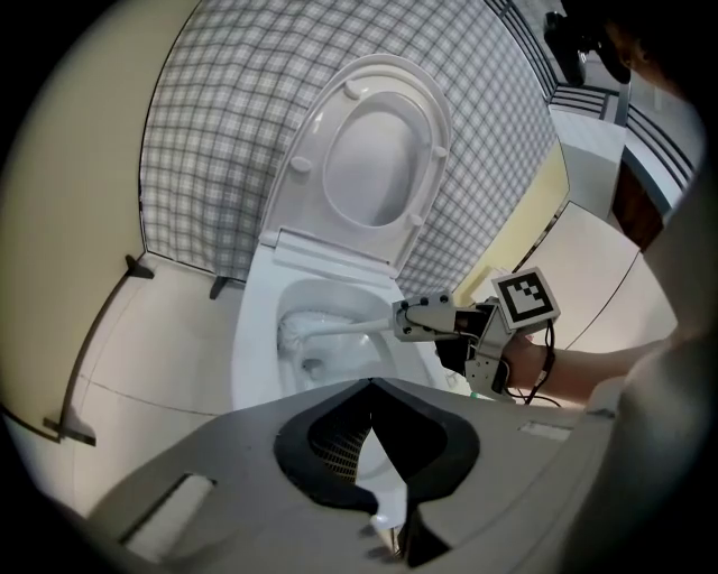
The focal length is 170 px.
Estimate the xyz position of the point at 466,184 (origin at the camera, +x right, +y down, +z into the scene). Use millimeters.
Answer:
(506, -511, 675)

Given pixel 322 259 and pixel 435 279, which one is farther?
pixel 435 279

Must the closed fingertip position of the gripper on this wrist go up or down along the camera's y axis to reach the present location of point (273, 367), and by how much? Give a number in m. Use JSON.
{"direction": "down", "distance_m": 0.037}

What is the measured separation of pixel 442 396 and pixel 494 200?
1164 millimetres

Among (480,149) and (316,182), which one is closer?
(316,182)

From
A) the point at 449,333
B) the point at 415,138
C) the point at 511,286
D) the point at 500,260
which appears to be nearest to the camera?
the point at 511,286

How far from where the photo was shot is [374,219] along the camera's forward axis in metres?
0.438

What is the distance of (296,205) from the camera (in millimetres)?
320

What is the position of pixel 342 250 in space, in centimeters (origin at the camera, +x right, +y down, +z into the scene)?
(-4.8, -9.5, 41.1)

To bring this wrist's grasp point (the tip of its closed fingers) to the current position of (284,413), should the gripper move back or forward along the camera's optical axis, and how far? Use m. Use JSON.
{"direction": "back", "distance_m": 0.051}

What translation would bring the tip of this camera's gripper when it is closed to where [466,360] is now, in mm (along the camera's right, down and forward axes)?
(119, 34, 70)

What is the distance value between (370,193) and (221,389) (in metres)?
0.747

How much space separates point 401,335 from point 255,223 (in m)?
0.650

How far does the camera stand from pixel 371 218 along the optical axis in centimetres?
43.4

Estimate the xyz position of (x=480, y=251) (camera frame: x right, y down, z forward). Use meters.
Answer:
(0.821, -0.260, 1.027)

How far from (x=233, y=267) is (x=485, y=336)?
2.823 ft

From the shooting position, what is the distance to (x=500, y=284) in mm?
165

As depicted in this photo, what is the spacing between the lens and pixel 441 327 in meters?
0.200

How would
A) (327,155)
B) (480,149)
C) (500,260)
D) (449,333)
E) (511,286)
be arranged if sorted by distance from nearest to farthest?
(511,286) < (449,333) < (327,155) < (480,149) < (500,260)

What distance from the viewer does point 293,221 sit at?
0.339 m

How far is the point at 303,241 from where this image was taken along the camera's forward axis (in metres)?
0.359

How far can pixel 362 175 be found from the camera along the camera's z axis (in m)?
0.370

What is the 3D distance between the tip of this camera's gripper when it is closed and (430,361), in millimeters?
243

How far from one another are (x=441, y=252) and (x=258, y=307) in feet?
3.199

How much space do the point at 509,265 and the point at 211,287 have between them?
7.026 feet

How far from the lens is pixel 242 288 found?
0.717 metres

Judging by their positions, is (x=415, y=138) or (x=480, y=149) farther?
(x=480, y=149)
